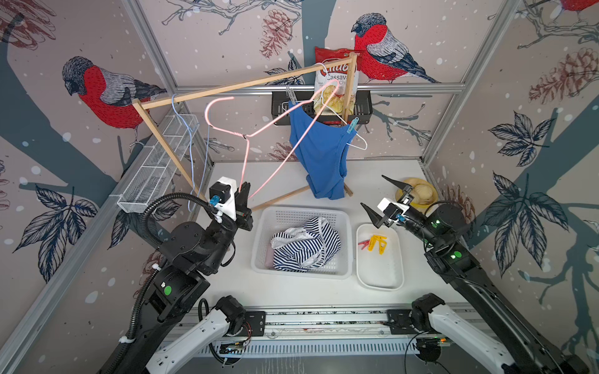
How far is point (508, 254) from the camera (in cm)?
77.9
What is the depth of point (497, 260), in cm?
82.3
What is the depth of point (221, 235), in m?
0.459
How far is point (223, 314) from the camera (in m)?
0.636
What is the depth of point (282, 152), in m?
1.248
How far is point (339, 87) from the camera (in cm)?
87.0
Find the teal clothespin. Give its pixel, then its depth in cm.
(353, 124), 70.9 cm
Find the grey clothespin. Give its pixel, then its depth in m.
(294, 99), 0.817 m
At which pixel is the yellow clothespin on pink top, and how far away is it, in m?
(382, 243), 0.934 m
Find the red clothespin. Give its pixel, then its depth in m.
(365, 243), 0.922 m
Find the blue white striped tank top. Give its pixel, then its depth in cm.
(310, 246), 77.7 cm
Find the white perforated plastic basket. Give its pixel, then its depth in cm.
(270, 220), 92.1 cm
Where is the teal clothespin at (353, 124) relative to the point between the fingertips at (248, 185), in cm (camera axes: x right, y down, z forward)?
28.7, -18.8, 15.1
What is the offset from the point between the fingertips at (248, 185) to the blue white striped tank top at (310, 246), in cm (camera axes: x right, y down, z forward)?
15.6, 21.6, 21.9
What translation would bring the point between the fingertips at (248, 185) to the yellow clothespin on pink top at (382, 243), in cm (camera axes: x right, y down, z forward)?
45.6, 24.9, 37.7
